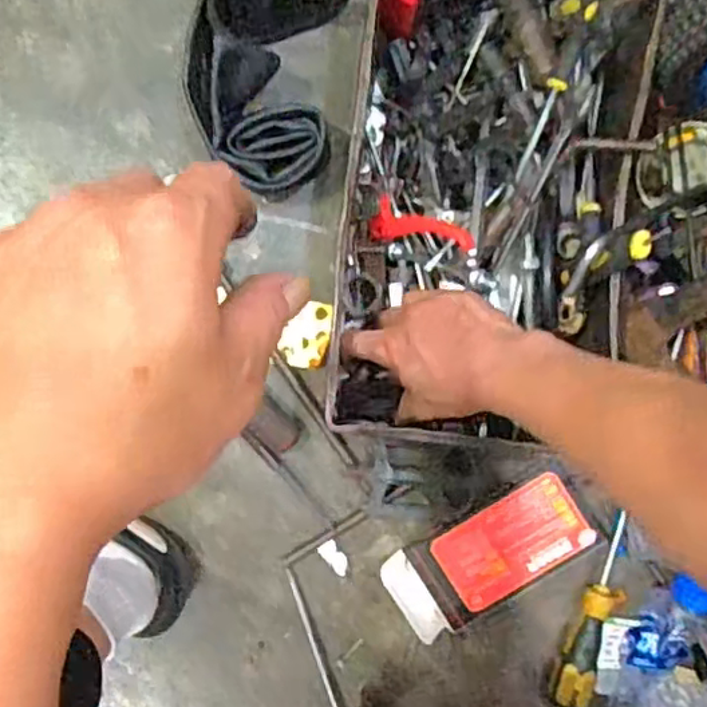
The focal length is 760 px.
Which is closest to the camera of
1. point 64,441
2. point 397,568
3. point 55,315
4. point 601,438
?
point 64,441

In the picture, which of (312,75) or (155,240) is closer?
(155,240)

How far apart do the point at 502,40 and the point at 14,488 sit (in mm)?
565

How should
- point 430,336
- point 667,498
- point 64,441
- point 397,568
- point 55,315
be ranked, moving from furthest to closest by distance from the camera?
point 397,568 → point 430,336 → point 667,498 → point 55,315 → point 64,441

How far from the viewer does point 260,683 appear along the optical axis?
2.132 feet

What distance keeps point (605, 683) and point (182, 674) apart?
0.368 meters

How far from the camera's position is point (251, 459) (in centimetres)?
64.9

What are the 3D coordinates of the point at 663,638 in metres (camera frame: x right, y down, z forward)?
(0.244, 0.226, 0.612)

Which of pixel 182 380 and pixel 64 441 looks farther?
pixel 182 380

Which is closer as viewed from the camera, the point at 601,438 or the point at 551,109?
the point at 601,438

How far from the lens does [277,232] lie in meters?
0.658

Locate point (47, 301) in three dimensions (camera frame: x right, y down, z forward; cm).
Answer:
(-7.5, -1.3, 18.2)

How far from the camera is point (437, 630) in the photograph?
64.7 centimetres

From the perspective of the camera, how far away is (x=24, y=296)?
183 mm

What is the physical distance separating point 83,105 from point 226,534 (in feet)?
1.281

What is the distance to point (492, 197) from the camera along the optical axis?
0.605 m

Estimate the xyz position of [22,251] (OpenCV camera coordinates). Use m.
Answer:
(-0.086, -0.027, 0.193)

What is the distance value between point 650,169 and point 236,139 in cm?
33.9

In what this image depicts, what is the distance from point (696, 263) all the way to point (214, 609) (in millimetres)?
495

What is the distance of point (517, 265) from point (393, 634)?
1.100ft

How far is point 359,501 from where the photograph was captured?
2.166 ft

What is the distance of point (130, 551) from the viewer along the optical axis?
0.586 m

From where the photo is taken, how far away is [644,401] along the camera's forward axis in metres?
0.364
